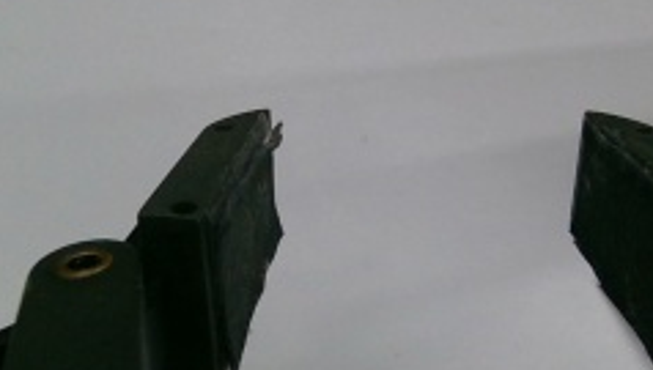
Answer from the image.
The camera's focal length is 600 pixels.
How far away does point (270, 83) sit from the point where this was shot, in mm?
296mm.

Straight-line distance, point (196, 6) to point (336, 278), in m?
0.188m.

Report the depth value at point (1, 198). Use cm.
22.7cm.

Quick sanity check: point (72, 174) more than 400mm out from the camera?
No.

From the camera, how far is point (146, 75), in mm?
286mm.

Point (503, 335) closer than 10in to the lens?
Yes.

